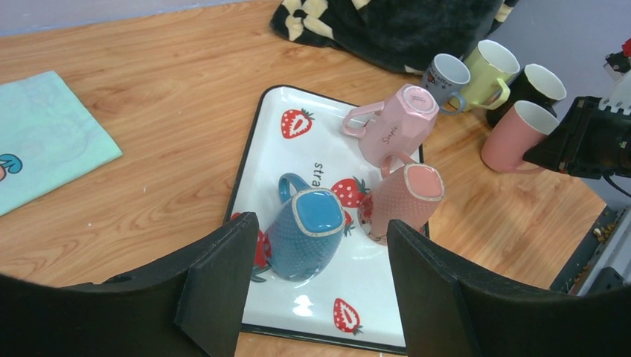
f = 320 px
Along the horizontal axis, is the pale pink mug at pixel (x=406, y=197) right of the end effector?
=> Yes
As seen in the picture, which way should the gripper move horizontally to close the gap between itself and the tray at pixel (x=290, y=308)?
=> Left
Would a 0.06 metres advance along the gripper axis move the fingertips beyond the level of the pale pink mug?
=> No
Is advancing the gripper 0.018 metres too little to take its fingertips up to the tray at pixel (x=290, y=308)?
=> Yes
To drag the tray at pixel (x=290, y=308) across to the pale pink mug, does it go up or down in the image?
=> Up
